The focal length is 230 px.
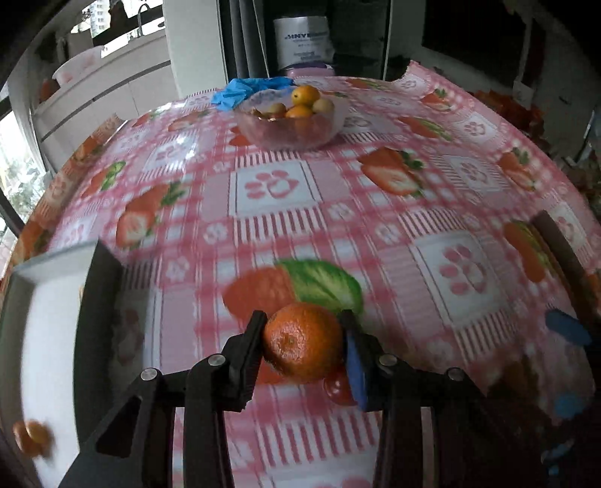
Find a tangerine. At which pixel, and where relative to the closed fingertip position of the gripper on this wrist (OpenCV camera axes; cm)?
[303,341], offset (0.0, 0.0, -4.0)

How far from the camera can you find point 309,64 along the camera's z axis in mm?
941

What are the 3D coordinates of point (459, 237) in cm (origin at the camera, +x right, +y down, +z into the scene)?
(13.3, -1.7, 16.6)

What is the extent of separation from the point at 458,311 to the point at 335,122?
224 millimetres

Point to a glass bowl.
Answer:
(291, 126)

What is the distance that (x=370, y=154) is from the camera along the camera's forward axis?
0.233 metres

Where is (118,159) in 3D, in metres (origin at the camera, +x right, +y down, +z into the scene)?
(-0.309, -0.163, 0.272)

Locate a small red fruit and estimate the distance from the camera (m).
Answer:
(338, 389), 0.093 m

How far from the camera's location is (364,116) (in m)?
0.299

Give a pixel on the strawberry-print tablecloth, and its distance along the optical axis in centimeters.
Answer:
[338, 210], 18.2 centimeters

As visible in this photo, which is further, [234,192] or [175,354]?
[234,192]

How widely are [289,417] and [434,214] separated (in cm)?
19.2

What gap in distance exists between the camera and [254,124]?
0.201 metres

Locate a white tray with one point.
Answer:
(45, 330)

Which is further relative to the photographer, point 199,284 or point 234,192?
point 234,192

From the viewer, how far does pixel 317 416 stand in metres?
0.101

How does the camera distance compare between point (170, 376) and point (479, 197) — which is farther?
point (479, 197)

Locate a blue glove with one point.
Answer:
(248, 90)

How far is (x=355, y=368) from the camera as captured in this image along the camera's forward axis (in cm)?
7.4

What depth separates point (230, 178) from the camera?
0.211 m

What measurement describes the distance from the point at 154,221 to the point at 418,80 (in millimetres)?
641

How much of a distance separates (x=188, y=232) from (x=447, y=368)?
0.212 metres

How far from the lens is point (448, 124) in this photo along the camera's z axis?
318mm
